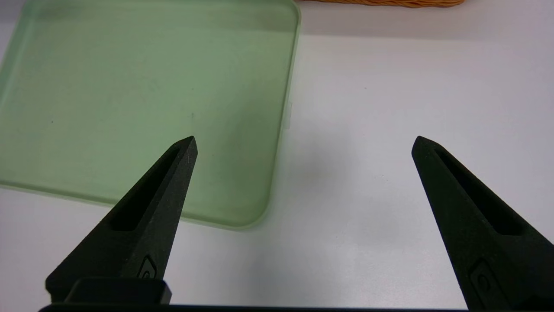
From where the picture was taken, the spot at (131, 244) is about 68 mm away.
Measured from the camera, the spot at (137, 206) is 83 mm away.
Relative to the camera, the spot at (66, 21) sits at a depth of 379 mm.
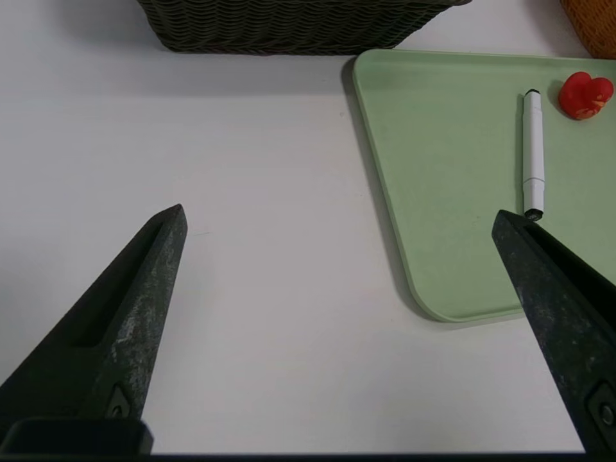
From where the picture was taken, the spot at (344, 290) is about 306 mm away.
Measured from the camera, the spot at (67, 149) is 305 mm away.
Relative to the camera, the spot at (532, 127) sits at a depth of 406 mm.
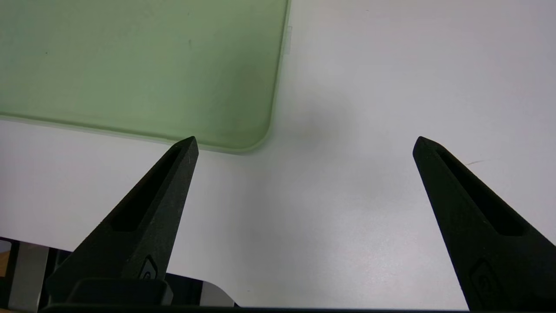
From where the picture was taken, the spot at (55, 133) is about 335 mm away.
Measured from the camera, the spot at (302, 249) is 288 mm away.
Relative to the camera, the spot at (170, 25) sits at a depth of 319 mm.
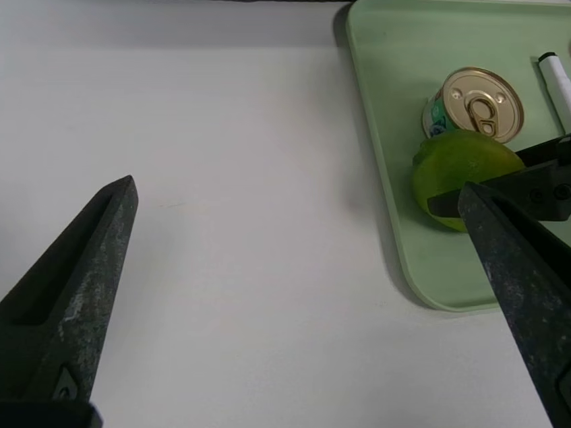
From where the picture was taken, the spot at (96, 167) is about 280 mm away.
Measured from the camera, the spot at (400, 9) is 386 mm away.
Relative to the camera, the spot at (452, 155) sits at a depth of 279 mm.
